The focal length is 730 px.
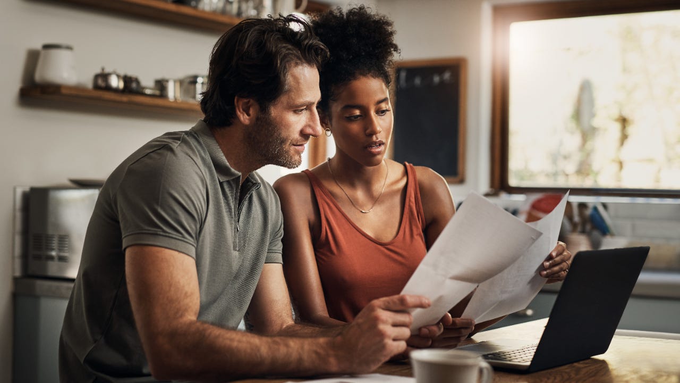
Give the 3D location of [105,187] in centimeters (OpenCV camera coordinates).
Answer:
(-41, -1, 129)

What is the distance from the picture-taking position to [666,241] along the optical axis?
3.56m

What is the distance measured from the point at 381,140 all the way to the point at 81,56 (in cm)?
193

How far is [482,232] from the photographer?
41.5 inches

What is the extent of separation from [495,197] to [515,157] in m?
0.39

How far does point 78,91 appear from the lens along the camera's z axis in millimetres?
2893

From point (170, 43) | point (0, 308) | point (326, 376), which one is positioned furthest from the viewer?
point (170, 43)

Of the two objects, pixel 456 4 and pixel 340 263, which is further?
pixel 456 4

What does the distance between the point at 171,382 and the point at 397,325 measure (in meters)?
0.45

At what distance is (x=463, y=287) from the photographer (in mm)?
1140

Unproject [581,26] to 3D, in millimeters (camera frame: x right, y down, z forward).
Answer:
(1367, -929, 4117)

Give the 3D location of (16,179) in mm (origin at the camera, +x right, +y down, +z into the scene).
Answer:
(-1270, -47, 2863)

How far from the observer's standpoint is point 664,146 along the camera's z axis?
3.90 m

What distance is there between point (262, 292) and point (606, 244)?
2423mm

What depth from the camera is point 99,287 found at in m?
1.30

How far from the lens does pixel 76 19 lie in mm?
3062

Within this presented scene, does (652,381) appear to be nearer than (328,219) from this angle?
Yes

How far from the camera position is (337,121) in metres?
1.66

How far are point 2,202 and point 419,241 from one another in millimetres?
1856

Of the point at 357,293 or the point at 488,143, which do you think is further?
the point at 488,143

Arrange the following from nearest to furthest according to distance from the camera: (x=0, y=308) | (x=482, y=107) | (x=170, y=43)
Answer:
1. (x=0, y=308)
2. (x=170, y=43)
3. (x=482, y=107)

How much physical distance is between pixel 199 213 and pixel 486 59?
3355mm

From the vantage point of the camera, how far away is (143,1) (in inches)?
121
